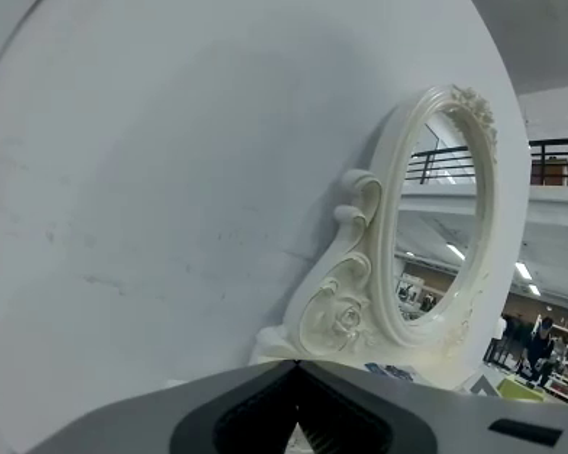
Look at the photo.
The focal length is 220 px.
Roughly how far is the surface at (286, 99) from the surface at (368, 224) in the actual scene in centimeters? About 24.5 centimetres.
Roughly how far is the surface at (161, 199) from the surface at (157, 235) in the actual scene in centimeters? About 5.1 centimetres.
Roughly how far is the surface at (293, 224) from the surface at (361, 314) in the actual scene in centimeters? About 20.1 centimetres.
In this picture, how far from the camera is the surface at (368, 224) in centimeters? About 33.8 centimetres.
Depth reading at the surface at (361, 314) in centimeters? About 35.3 centimetres.
